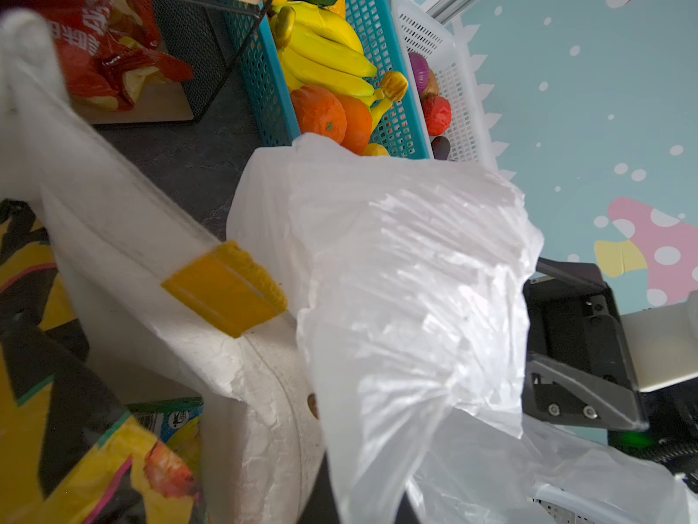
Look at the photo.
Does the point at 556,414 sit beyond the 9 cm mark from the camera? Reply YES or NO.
YES.

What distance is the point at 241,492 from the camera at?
Roughly 16.3 cm.

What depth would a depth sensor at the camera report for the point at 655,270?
Roughly 51.6 cm.

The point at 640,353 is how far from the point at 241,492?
Roughly 26.3 cm.

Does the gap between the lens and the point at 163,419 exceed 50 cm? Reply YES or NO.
NO.

